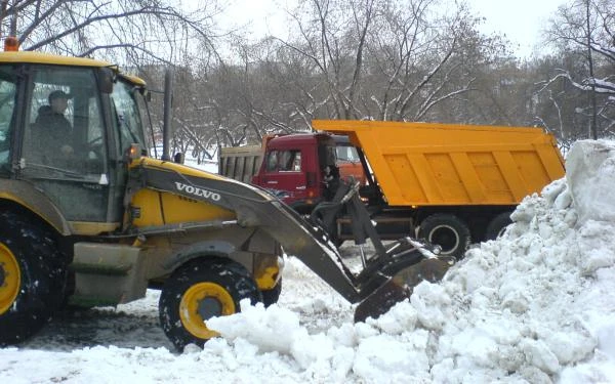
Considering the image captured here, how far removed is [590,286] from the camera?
418 centimetres

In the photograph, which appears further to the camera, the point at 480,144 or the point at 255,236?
the point at 480,144

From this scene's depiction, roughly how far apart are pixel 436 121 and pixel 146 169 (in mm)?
24841

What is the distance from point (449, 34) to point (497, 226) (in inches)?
502

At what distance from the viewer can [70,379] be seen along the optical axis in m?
3.95

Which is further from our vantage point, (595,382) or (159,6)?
(159,6)

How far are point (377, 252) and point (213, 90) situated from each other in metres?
9.95

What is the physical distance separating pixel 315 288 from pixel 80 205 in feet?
12.0

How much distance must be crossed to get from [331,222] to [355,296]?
54.3 inches

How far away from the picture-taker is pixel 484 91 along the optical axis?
945 inches

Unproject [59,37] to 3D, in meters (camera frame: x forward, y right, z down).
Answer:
(11.05, -4.57, -2.86)

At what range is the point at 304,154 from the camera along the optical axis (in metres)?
11.6

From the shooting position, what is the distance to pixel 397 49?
22.1 m

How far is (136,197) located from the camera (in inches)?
221

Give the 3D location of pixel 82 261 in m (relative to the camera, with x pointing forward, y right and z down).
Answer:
(5.34, -2.01, 0.62)

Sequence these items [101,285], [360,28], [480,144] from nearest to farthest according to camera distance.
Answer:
1. [101,285]
2. [480,144]
3. [360,28]

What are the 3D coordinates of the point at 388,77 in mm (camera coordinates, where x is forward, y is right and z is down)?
(22734, 3098, -4365)

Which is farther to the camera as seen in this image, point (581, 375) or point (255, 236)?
point (255, 236)

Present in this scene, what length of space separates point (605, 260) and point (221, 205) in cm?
322

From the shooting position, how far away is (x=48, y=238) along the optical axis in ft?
17.7

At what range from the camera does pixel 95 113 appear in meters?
5.38

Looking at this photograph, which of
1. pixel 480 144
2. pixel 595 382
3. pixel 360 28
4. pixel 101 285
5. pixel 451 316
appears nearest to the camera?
pixel 595 382

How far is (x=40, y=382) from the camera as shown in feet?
12.9
